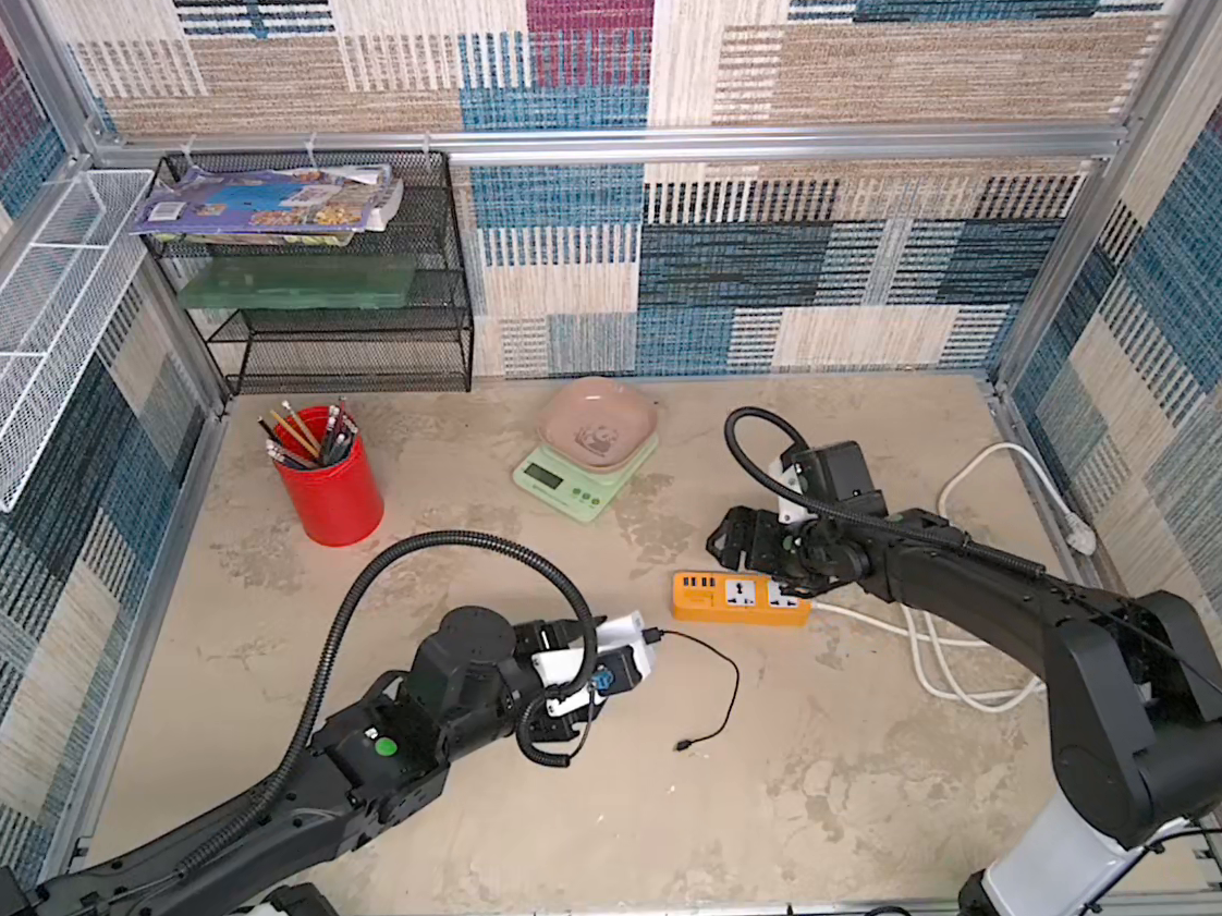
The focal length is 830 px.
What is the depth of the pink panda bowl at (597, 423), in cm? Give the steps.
Physical size ≈ 15.7 cm
Opposite edges: (539, 423), (655, 423)
Size in the image = 655 - 539 = 116 px
Depth = focal length · physical size / size in the image = 830 · 15.7 / 116 = 112.3 cm
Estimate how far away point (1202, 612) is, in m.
0.89
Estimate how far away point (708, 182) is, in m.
1.02
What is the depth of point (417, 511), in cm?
108.2
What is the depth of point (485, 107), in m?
0.94
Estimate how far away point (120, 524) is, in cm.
101.6
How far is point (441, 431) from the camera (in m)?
1.18
